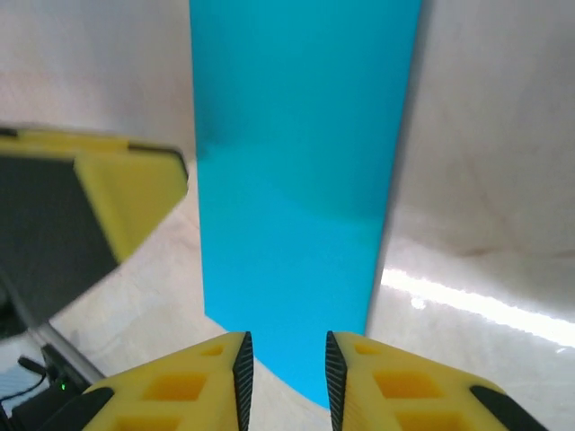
Up or down in the image to point at the teal paper at pixel (300, 81)?
up
how far forward must the claw go to be level with the teal paper at pixel (300, 81)
Give it in cm. No need to be exact. Leave out the unit.
6
